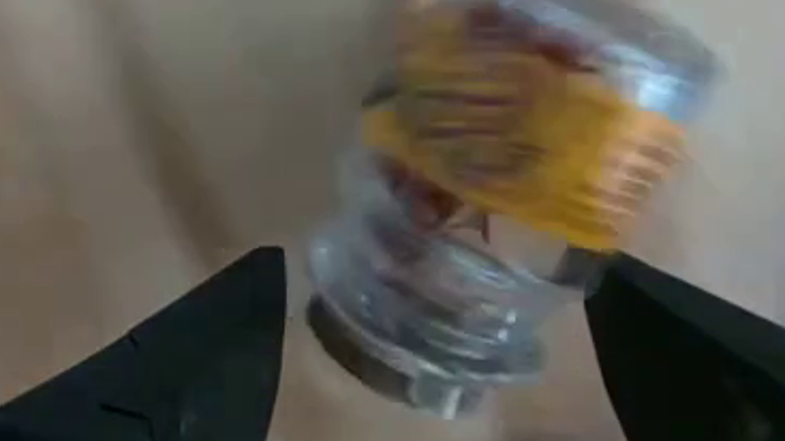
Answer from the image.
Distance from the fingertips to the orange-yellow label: 30 millimetres.
